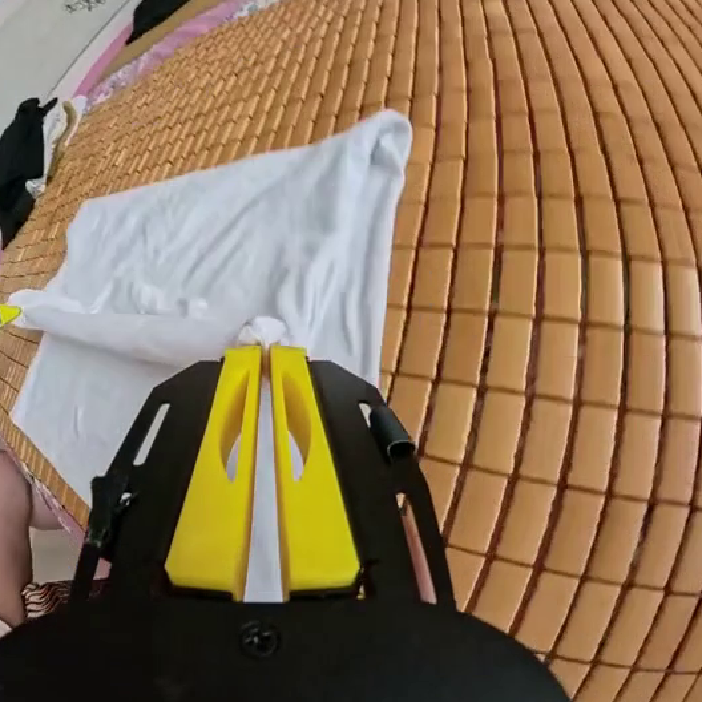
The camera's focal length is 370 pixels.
Input: Report the depth value at pixel (57, 378). Measure in m.
Output: 0.358 m
Input: Depth check: which is nearer the camera, pixel (402, 335) or pixel (313, 156)?
Output: pixel (402, 335)
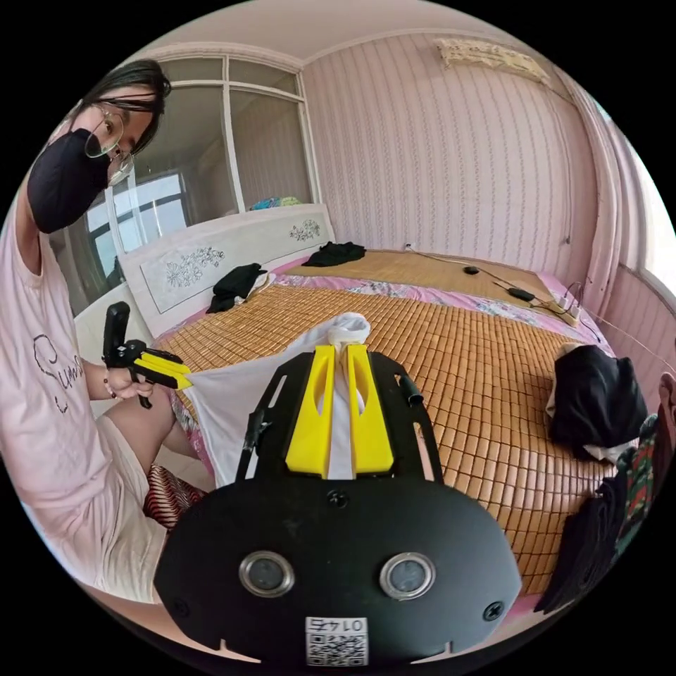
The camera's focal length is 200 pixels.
Input: Report the depth value at pixel (476, 432). Measure in m.
Output: 0.335 m
Input: Depth check: which is nearer the camera, pixel (237, 268) or pixel (462, 470)?
Output: pixel (462, 470)
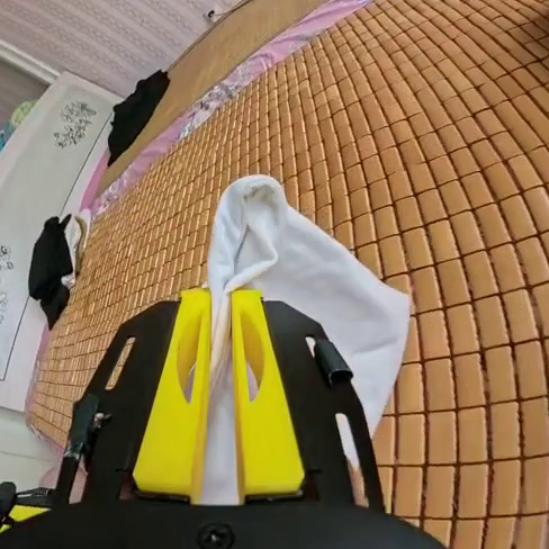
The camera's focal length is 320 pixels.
Input: Report the depth value at pixel (153, 142). Measure in m.
Output: 1.106 m
Input: Depth check: which is nearer the camera, pixel (188, 258) or pixel (24, 386)?
Output: pixel (188, 258)
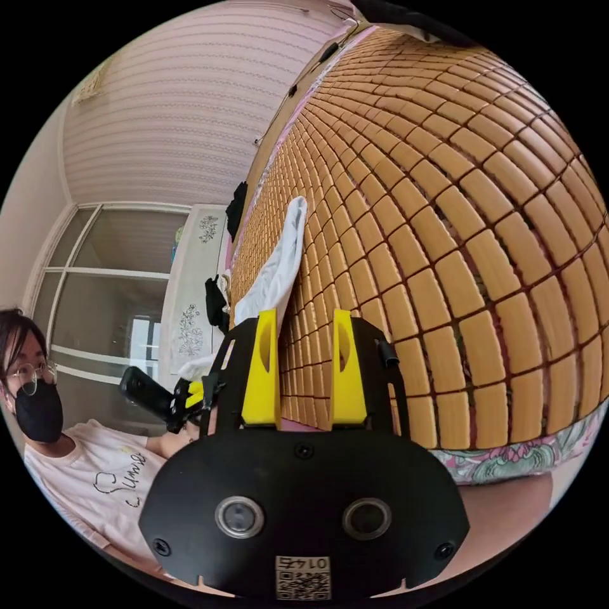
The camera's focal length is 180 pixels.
Input: Report the depth value at pixel (425, 251). Measure in m.
Output: 0.114 m
Input: Depth check: which is nearer the camera, pixel (455, 299) or pixel (325, 335)?
Output: pixel (455, 299)
